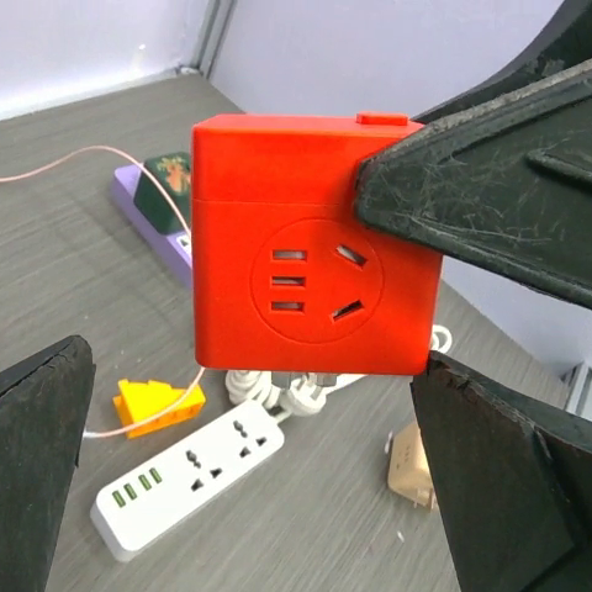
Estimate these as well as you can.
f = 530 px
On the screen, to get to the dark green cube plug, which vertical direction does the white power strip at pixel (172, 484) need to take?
up

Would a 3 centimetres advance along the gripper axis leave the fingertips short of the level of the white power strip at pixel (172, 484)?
Yep

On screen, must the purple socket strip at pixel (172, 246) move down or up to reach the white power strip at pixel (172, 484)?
down

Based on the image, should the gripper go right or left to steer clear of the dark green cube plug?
right

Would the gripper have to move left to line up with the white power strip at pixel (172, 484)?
Yep

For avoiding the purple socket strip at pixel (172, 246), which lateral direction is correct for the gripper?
right

